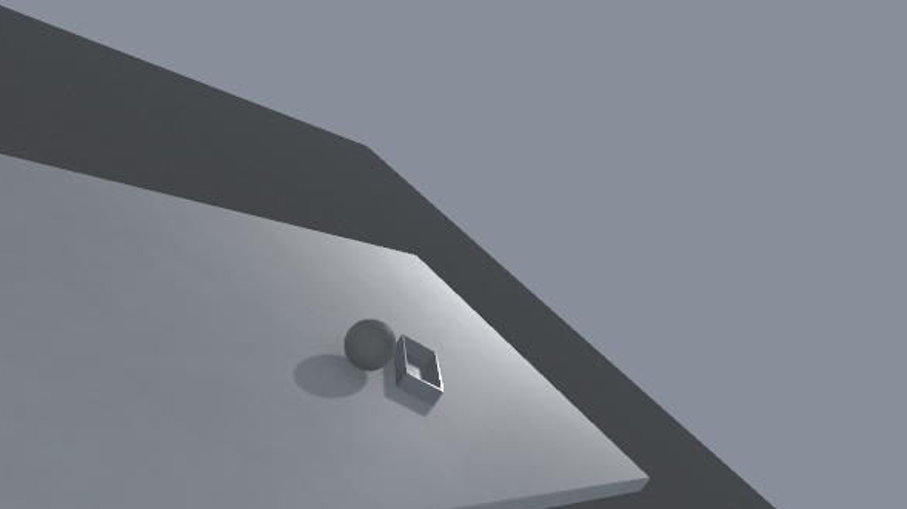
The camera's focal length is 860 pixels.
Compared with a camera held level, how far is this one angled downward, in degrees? 14 degrees
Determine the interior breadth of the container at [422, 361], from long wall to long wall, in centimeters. 5.2 cm
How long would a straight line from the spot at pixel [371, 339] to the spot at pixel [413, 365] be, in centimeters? 15.5 cm
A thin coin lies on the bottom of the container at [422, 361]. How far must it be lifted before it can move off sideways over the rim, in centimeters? 2.3 cm
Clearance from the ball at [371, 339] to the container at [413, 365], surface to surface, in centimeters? 2.6 cm
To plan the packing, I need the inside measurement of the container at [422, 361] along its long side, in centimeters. 11.3 cm
